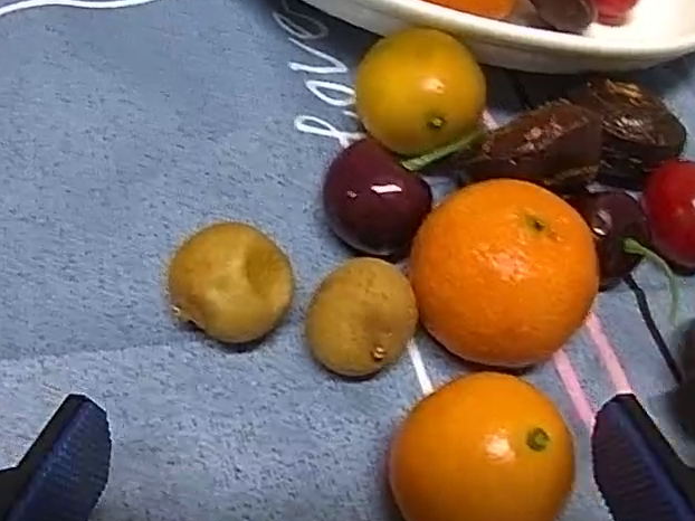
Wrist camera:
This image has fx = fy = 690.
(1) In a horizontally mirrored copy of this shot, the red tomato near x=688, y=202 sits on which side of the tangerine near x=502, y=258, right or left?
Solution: left
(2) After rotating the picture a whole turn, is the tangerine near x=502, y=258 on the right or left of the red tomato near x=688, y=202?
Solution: left
